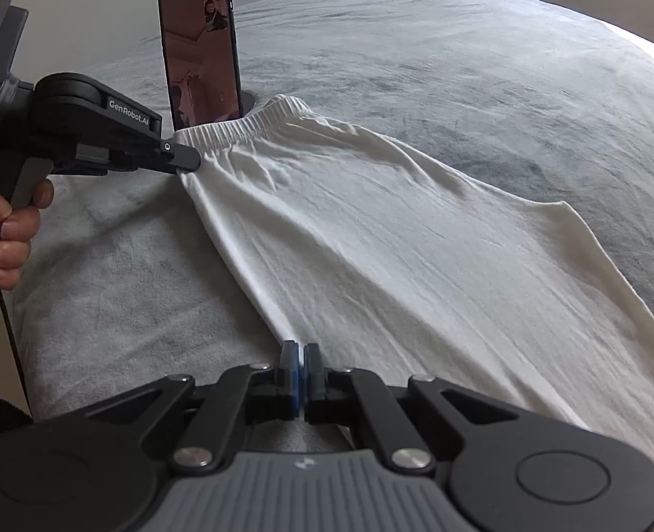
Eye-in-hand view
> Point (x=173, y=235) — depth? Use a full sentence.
The camera sees point (x=173, y=235) at a depth of 24.2 cm.
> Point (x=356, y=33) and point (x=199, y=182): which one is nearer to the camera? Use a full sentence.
Between point (x=356, y=33) and point (x=199, y=182), the one more in the foreground is point (x=199, y=182).
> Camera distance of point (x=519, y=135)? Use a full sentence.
Looking through the camera, point (x=519, y=135) is about 29.5 cm away.
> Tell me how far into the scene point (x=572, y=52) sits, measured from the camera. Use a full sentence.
Point (x=572, y=52) is at a depth of 50.1 cm.
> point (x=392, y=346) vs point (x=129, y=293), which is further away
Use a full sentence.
Between point (x=392, y=346) and point (x=129, y=293), the one lying at greater depth is point (x=129, y=293).
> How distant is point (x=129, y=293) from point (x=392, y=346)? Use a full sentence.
The distance from point (x=392, y=346) to point (x=129, y=293) is 16.0 cm.
